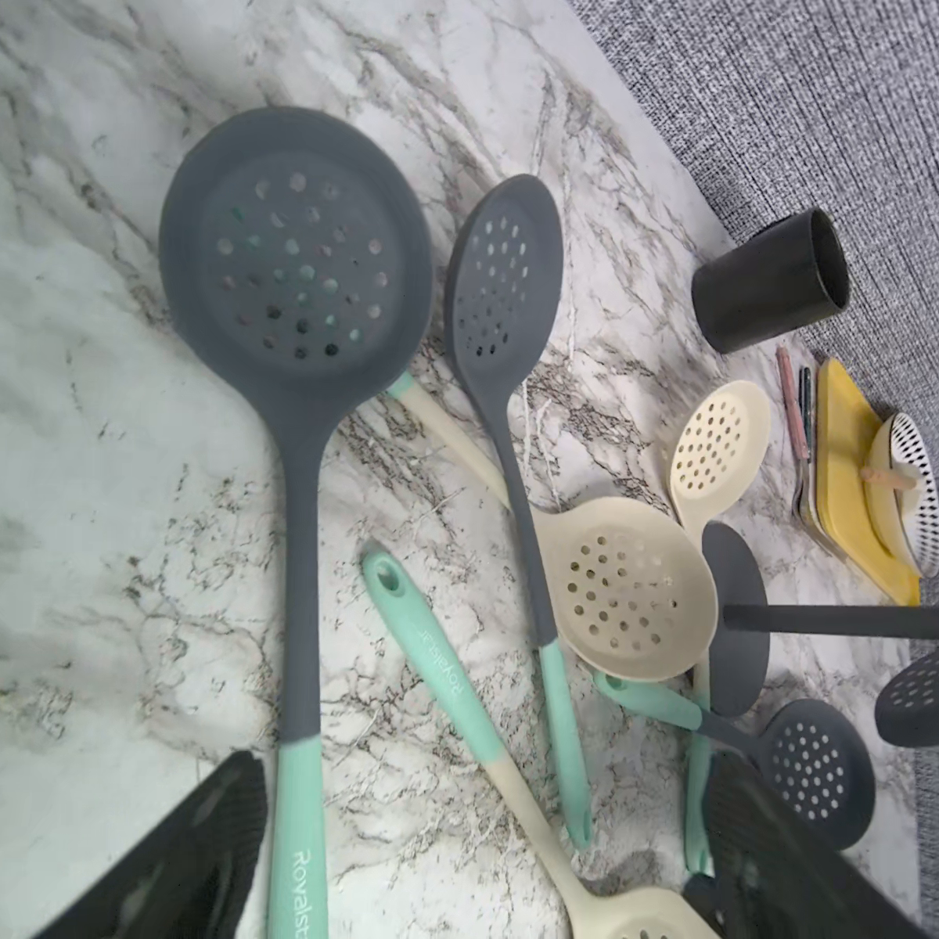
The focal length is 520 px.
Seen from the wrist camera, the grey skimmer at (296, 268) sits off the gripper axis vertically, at 63 mm up.
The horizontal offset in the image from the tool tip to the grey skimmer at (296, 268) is 71 mm to the left.
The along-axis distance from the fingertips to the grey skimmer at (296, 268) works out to 161 mm.
